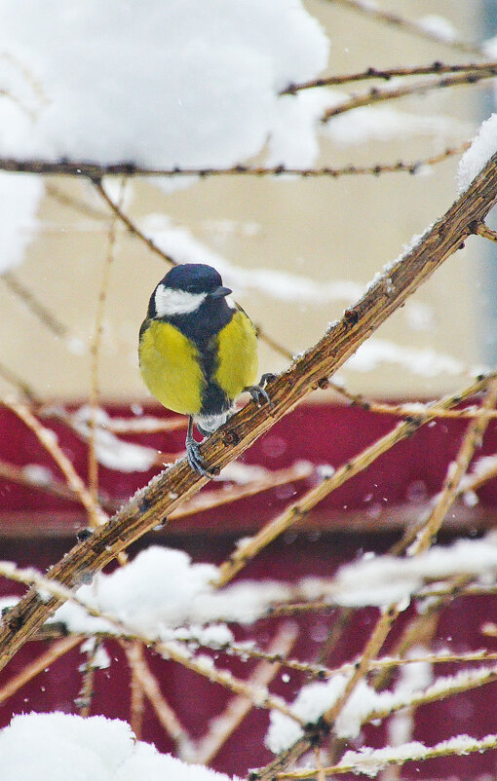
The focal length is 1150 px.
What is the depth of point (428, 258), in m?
0.386
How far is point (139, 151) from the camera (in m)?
0.475
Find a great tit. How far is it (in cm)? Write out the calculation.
Pixel: (199, 351)
Endpoints: (187, 263), (210, 475)
Apparent size = √((210 - 187)² + (475 - 263)²) = 213 px
Physical size ≈ 9.8 cm
Depth = focal length × physical size / apparent size = 1150 × 9.8 / 213 = 52.9 cm
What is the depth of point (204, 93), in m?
0.489
